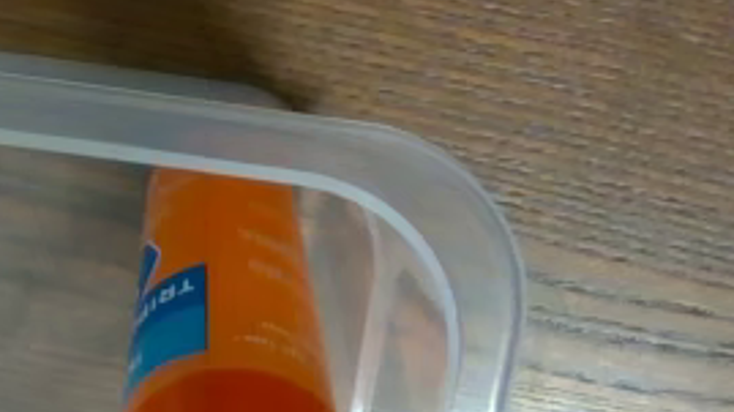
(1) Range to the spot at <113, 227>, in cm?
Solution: 18.7 cm
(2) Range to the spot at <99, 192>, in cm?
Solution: 18.5 cm
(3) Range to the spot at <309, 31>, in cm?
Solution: 18.4 cm
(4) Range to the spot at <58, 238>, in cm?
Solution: 18.6 cm
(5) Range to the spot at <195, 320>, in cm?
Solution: 10.6 cm
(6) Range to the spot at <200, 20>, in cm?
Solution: 18.0 cm
